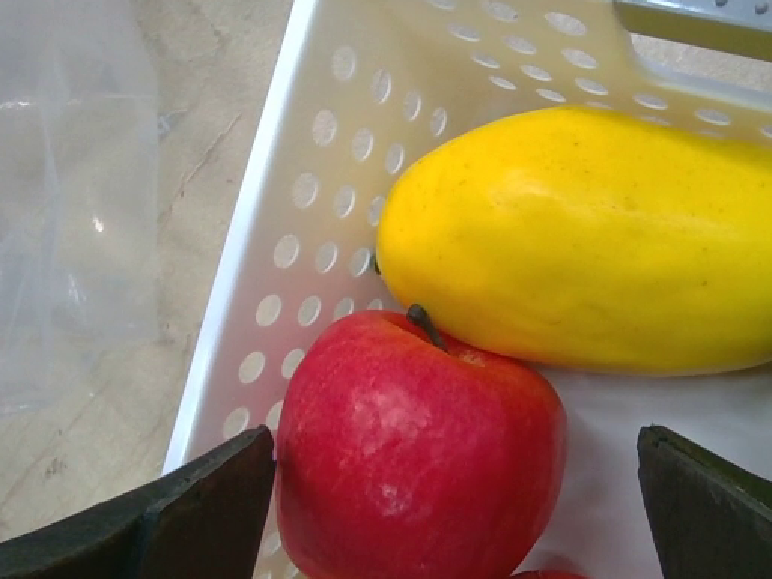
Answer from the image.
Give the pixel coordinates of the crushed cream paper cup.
no crushed cream paper cup visible
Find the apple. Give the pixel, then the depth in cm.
(416,462), 13 centimetres
